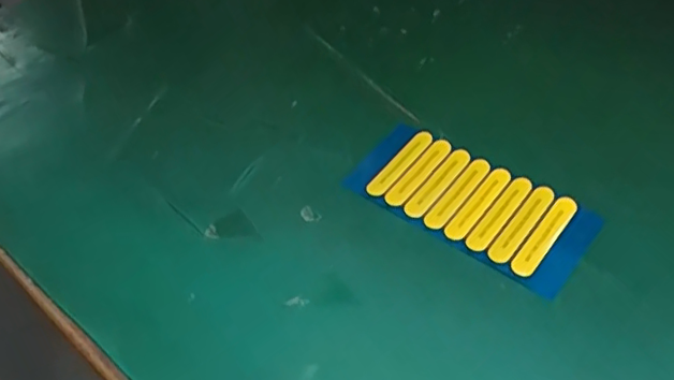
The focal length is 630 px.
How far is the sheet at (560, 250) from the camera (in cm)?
30.5
